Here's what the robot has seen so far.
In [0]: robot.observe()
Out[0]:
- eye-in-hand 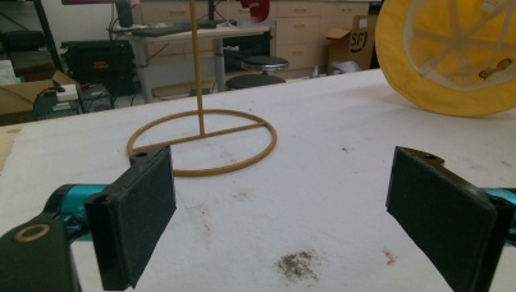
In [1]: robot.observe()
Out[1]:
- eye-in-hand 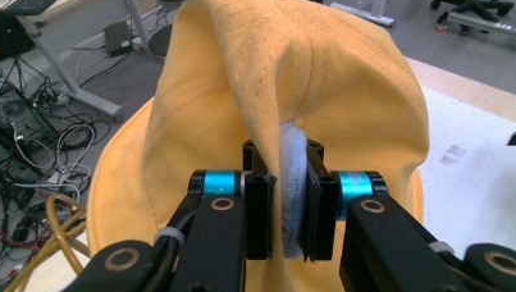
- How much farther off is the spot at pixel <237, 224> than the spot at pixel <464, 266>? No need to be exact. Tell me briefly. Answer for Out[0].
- Just about 12 cm.
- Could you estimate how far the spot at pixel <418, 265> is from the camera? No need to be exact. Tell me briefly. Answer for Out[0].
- 16 cm.
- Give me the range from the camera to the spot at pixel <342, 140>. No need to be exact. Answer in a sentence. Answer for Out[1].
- Its depth is about 12 cm.
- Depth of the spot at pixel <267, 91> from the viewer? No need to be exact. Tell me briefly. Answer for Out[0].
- Looks like 48 cm.
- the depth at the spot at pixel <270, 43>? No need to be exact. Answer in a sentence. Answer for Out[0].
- I'd say 273 cm.
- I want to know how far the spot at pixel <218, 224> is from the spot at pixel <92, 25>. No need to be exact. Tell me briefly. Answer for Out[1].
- Roughly 189 cm in a straight line.
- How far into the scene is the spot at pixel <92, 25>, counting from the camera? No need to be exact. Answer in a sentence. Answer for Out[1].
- It's 155 cm away.
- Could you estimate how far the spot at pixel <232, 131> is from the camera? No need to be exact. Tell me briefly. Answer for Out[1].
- About 13 cm from the camera.
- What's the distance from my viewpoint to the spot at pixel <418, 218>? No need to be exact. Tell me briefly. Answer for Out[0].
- 9 cm.
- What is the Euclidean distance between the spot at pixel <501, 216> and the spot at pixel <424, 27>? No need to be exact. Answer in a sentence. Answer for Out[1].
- They're about 196 cm apart.
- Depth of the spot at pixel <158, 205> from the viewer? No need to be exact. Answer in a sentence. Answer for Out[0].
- The spot at pixel <158, 205> sits about 9 cm away.
